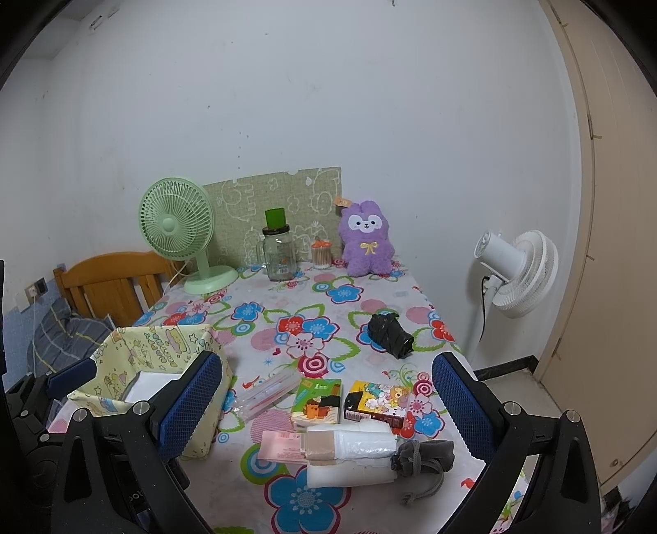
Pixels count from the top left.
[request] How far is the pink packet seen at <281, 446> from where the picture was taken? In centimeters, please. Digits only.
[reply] 23.6
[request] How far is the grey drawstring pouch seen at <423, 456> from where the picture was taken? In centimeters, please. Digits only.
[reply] 17.6
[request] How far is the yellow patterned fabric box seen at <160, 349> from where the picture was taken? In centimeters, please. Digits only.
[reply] 31.9
